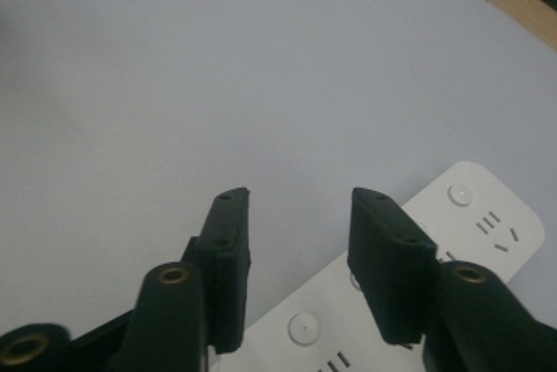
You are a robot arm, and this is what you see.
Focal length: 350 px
**Question:** Judging by the image, how wide do you think the round switch button at pixel (304, 327) is, in inches? Just the number.
**Answer:** 0.6

